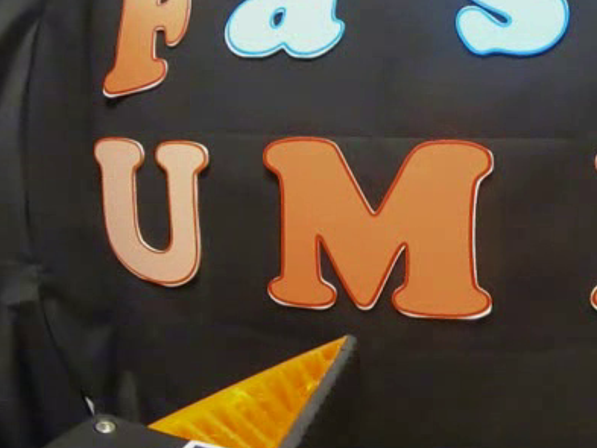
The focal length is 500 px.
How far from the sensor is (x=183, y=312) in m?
0.958

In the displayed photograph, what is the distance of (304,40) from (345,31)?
0.237 feet

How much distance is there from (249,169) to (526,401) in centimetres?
61.9

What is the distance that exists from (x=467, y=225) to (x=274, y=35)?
1.552 feet

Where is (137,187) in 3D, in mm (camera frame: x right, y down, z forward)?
(-328, -67, 969)

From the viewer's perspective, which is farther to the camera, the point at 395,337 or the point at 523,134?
the point at 395,337

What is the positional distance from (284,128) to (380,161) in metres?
0.174

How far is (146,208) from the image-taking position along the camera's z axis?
964mm

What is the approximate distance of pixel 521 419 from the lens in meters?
0.706

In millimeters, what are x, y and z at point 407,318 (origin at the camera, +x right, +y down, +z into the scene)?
(159, 169, 751)

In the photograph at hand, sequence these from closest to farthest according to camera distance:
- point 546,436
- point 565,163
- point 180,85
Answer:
point 565,163
point 546,436
point 180,85

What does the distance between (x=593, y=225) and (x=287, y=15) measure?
619 mm

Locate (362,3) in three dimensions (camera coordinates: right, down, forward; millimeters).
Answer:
(81, -392, 711)

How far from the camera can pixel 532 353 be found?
2.234ft

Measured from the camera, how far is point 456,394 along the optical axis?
2.428 ft

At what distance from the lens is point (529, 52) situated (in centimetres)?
61.1

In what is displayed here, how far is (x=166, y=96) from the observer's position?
90.5 centimetres

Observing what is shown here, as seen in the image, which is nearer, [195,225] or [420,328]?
[420,328]

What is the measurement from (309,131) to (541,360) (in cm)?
54.4

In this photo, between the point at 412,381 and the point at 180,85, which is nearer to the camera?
the point at 412,381

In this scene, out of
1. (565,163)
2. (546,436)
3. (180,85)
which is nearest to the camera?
(565,163)

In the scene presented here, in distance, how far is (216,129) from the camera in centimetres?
85.6

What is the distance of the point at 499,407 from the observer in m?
0.717
